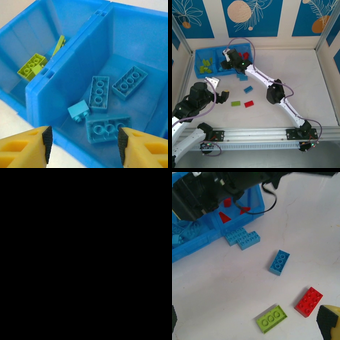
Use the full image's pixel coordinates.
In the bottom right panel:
[request] How far from the tips of my gripper is the red brick located at (x=308, y=301)? (Unit: mm)
[reply] Estimated at 277 millimetres.
[request] Test item: indicate whether the single blue brick located at (x=279, y=262) is located left or right of the gripper.
[reply] Easy: right.
[request] For alignment with the green brick located at (x=272, y=318), what lateral step should the arm take? (Unit: mm)
[reply] Should be 62 millimetres right.
